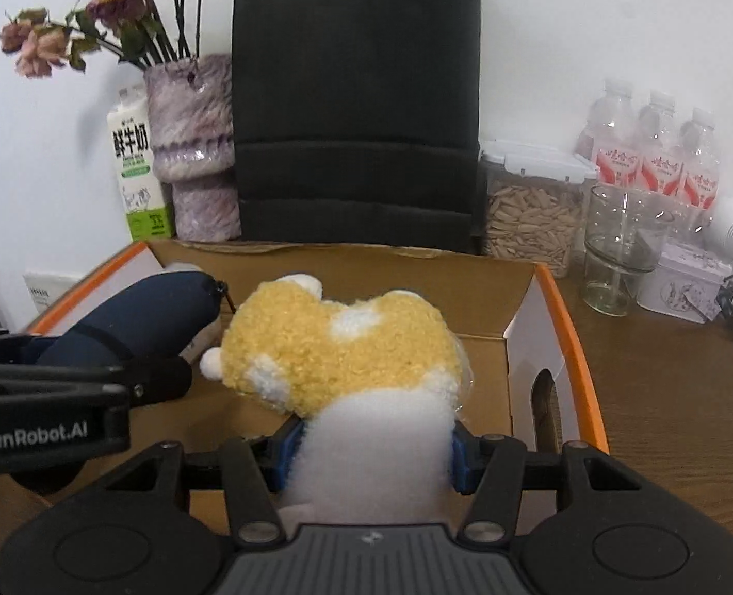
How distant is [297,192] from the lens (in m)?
0.390

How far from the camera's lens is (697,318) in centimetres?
29.9

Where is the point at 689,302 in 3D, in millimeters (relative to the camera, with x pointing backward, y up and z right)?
(-297, 3, 339)

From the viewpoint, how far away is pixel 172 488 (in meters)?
0.064

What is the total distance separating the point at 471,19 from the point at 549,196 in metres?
0.179

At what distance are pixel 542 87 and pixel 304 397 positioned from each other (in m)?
0.428

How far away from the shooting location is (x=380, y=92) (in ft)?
1.043

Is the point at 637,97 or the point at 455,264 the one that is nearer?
the point at 455,264

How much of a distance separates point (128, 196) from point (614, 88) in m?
0.627

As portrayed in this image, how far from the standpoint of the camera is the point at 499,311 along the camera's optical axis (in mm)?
270

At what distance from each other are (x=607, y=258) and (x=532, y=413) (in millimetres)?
206

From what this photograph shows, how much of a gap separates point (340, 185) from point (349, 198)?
1.6 centimetres

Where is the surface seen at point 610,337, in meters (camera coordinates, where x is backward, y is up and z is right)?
(-0.287, -0.031, 0.215)

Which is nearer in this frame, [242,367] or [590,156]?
[242,367]

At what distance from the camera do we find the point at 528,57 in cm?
34.6

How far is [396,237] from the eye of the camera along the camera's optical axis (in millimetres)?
384

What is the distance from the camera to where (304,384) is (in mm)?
125

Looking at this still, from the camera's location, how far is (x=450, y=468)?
99mm

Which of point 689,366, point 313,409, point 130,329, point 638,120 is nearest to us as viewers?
point 313,409

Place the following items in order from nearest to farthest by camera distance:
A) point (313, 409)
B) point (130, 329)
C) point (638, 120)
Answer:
1. point (313, 409)
2. point (130, 329)
3. point (638, 120)

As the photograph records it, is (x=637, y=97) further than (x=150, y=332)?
Yes

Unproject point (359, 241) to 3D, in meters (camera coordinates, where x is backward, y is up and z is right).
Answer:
(-0.397, 0.058, -0.007)

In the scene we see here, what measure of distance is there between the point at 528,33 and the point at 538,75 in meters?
0.053
